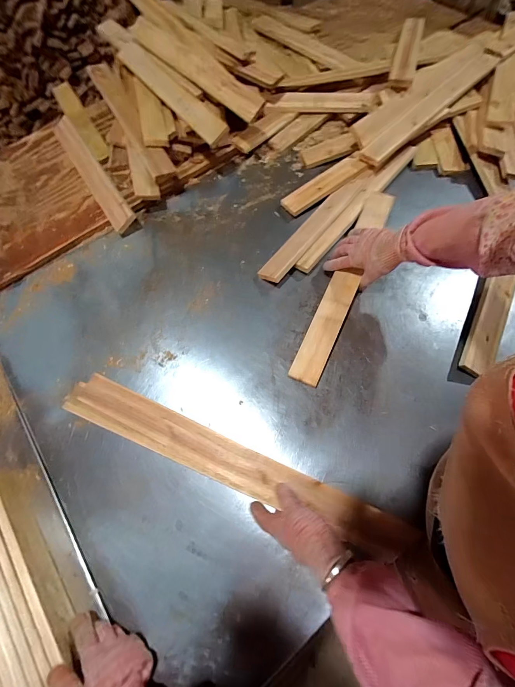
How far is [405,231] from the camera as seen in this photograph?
20.55 inches

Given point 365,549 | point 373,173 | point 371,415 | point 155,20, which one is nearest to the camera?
point 365,549

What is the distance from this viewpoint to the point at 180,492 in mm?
539

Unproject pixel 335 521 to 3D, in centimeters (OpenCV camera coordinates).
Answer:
(11.8, 26.9, 45.9)

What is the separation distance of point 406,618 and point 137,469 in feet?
1.467

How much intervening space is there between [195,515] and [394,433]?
1.259 ft

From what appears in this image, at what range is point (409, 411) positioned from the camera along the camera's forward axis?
1.865 feet

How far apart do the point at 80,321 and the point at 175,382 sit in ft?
0.876

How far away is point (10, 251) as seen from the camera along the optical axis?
0.760 m

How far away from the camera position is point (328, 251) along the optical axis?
0.690 metres

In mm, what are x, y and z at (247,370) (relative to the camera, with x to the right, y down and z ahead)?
(-20, 55, 626)

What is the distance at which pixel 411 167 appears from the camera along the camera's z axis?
76.5cm

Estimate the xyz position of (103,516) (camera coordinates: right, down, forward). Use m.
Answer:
(-0.267, 0.299, 0.526)

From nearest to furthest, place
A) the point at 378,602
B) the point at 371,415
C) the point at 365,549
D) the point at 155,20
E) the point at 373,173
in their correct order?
the point at 378,602 < the point at 365,549 < the point at 371,415 < the point at 373,173 < the point at 155,20

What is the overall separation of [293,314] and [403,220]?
0.378m

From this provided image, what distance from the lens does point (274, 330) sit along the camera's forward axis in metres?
0.657

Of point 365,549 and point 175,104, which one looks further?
point 175,104

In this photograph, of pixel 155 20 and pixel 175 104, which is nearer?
pixel 175 104

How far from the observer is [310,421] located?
1.902 feet

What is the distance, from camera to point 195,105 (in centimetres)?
76.4

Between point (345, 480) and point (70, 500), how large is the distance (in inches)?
19.23

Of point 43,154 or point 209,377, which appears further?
point 43,154

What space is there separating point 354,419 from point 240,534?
0.284 m
